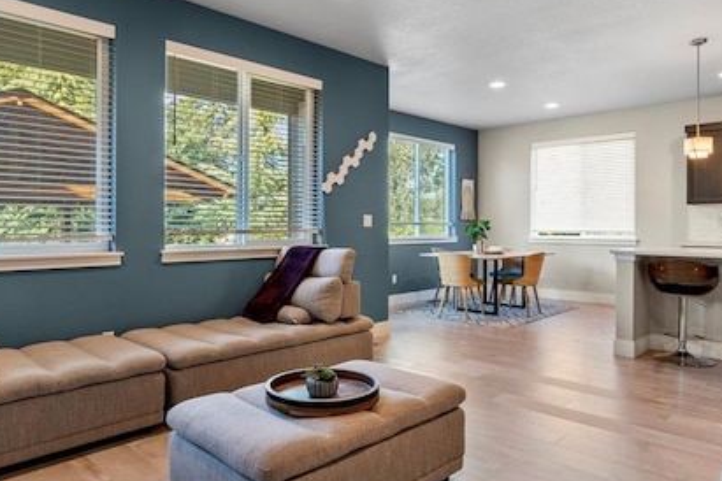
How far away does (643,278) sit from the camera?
489 centimetres

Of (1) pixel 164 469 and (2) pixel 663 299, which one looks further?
(2) pixel 663 299

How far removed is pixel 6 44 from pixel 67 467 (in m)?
2.45

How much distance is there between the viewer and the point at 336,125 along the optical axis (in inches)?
201

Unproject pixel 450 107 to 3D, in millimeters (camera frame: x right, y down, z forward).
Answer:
(1258, -1881, 7713)

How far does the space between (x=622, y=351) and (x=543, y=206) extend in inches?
166

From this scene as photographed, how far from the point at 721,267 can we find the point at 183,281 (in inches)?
174

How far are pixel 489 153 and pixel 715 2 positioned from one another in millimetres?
5264

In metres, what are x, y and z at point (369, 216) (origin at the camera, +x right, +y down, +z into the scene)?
(0.08, -0.24, 5.43)

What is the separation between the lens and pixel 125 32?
11.9ft

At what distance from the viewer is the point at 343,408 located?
2.03m

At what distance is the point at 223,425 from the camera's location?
6.26ft

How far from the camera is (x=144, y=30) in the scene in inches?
147

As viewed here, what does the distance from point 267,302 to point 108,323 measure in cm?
111

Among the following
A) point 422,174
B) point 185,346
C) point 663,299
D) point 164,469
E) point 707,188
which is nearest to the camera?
point 164,469

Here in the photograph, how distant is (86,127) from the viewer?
11.5 ft

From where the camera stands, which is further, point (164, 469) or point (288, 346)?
point (288, 346)

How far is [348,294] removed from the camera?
411 centimetres

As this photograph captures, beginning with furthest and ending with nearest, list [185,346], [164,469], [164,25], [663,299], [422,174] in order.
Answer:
[422,174] → [663,299] → [164,25] → [185,346] → [164,469]

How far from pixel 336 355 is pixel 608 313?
4.59 metres

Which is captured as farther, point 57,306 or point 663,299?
point 663,299

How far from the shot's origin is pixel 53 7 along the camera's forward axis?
3.31 m

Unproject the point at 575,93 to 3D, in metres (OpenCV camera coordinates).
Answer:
(2.68, -1.84, 6.88)
